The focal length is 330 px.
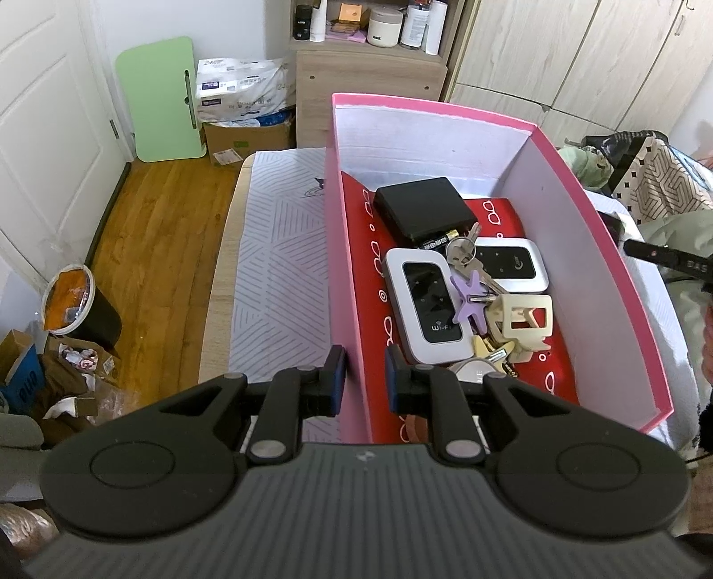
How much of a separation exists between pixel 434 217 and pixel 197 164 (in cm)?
137.6

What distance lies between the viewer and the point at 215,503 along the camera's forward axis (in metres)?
0.042

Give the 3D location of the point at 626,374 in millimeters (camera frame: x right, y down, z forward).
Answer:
(199, 76, 182)

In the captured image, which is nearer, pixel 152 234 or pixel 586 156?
pixel 586 156

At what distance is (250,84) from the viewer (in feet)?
3.149

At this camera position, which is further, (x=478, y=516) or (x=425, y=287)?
(x=425, y=287)

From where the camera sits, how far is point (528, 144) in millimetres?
295

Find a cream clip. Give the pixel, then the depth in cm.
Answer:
(522,319), 23.9 cm

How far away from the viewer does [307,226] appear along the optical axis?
0.307 metres

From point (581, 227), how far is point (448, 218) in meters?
0.122

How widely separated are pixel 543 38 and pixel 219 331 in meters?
1.097

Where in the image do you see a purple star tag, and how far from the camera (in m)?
(468, 299), 0.246 m

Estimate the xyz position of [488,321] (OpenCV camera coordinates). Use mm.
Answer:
(98, 37, 241)

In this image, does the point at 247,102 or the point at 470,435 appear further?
the point at 247,102

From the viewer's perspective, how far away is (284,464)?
5.5 centimetres

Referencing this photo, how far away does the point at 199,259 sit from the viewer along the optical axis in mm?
1081

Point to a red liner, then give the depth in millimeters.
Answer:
(370, 250), 270 millimeters

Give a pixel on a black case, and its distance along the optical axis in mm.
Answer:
(424, 207), 294 mm

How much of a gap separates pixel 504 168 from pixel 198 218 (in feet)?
3.783

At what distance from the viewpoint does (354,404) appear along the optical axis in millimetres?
139

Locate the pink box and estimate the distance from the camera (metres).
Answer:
(579, 223), 0.239 metres

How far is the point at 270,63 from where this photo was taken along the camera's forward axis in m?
0.968
